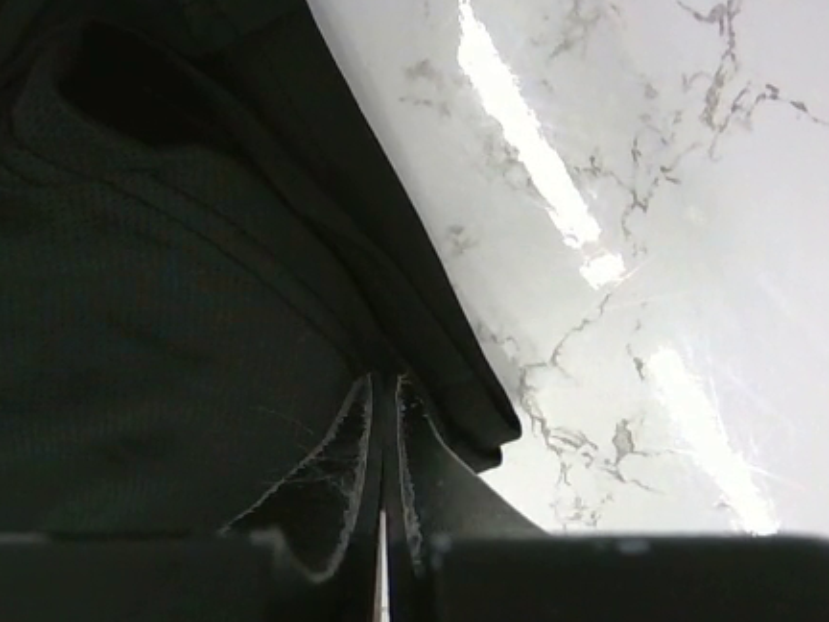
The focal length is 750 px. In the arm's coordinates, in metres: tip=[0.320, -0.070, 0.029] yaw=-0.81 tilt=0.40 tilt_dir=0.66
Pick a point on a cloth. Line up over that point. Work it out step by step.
Cloth: at (104, 239)
Spot straight below the gripper: (381, 359)
Gap right in the image ≈ -0.052 m
Gap up in the image ≈ 0.031 m
Image right, in the arm's axes = (cos(yaw), sin(yaw)) = (cos(-0.81), sin(-0.81)) = (0.689, -0.724)
Image up, in the arm's axes = (-sin(yaw), cos(yaw)) = (0.724, 0.689)
Move = gap right × image right + gap up × image up = -0.052 × (0.689, -0.724) + 0.031 × (0.724, 0.689) = (-0.013, 0.059) m
Target = tip + move = (0.320, -0.070) + (-0.013, 0.059) = (0.307, -0.011) m
Length of the move = √((-0.013)² + 0.059²) = 0.060 m
Lined up before the move (within 0.02 m)? 0.060 ≥ 0.02, so no
